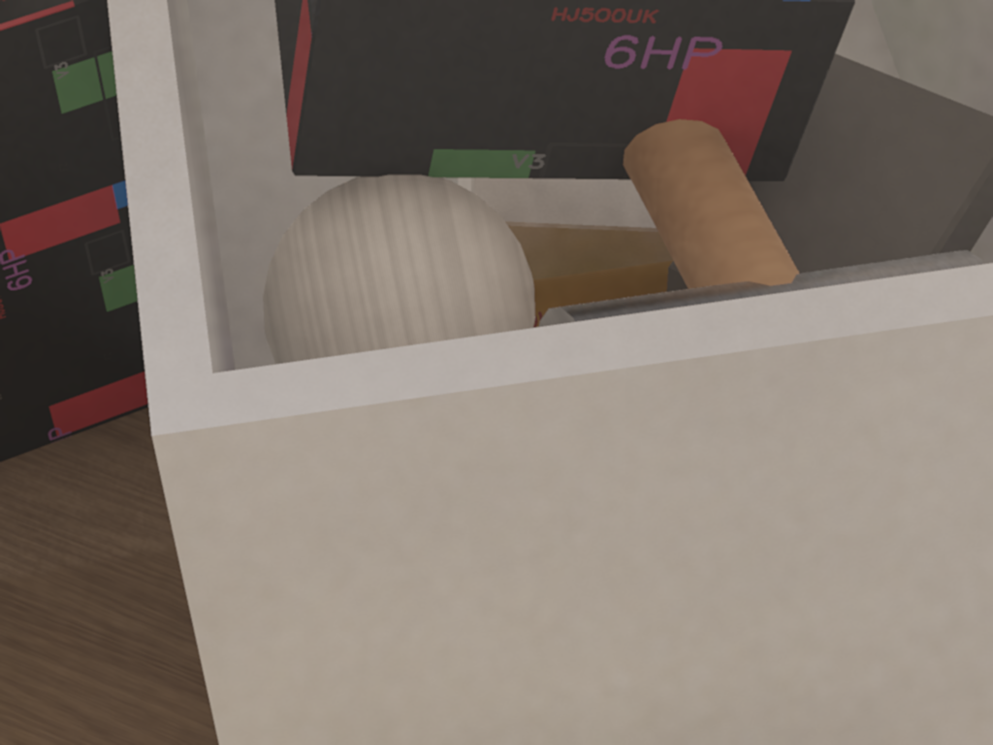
Point (101, 402) vs the ball at pixel (394, 271): is the first one farther from the camera? Format: JSON

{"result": true}

Could you estimate how far point (381, 728) is from the camera? (in centimeters) Format: JSON

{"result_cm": 57.6}

I want to know how far point (387, 423) is from the camera. (in centimeters) Format: JSON

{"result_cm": 48.0}

